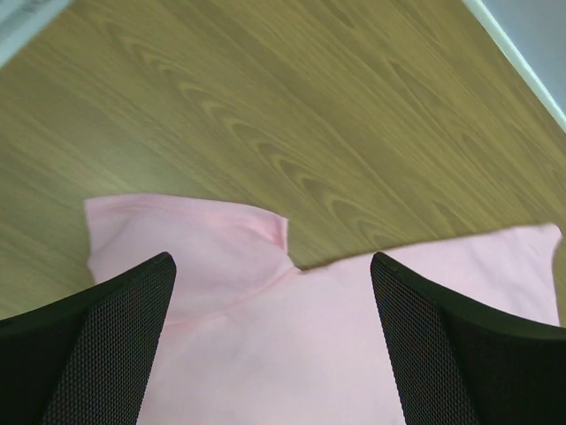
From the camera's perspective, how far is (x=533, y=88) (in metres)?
0.461

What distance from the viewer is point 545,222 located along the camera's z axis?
0.453 metres

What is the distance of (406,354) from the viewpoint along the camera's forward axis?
10.7cm

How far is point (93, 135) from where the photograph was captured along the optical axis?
248 mm

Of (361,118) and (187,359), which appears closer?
(187,359)

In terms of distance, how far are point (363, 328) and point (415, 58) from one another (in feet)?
0.954

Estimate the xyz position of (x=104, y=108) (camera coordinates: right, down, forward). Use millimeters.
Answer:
(-133, -80, 253)

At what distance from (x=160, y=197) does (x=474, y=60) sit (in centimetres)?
39.8

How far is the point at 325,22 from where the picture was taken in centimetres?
33.2

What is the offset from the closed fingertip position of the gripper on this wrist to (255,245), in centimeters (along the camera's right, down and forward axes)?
(-1.9, 0.5, 14.2)

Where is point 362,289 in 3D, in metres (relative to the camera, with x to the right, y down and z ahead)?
(0.074, 0.070, 0.332)

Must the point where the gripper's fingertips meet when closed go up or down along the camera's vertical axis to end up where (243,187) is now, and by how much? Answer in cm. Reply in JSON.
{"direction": "up", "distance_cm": 4.3}

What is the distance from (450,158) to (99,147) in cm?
35.1

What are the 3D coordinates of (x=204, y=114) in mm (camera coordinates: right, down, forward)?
(-66, -83, 281)

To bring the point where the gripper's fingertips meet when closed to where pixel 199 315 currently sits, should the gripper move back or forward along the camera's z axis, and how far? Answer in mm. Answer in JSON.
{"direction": "forward", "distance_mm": 121}

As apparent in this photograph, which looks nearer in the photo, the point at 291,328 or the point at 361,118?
the point at 291,328

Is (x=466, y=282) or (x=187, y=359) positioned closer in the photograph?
(x=187, y=359)

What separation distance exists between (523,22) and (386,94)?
236 mm

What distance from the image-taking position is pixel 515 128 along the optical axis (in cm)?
43.8

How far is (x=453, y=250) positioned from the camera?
38.3cm

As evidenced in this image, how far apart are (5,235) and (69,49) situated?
0.451 ft

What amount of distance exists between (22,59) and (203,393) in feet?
0.897

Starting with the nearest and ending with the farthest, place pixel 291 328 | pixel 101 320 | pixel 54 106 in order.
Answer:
pixel 101 320 → pixel 54 106 → pixel 291 328

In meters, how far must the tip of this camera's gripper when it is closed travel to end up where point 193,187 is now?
0.148

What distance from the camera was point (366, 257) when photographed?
13.21 inches

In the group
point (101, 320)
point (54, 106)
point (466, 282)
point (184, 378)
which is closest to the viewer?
point (101, 320)

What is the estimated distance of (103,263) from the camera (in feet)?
0.806
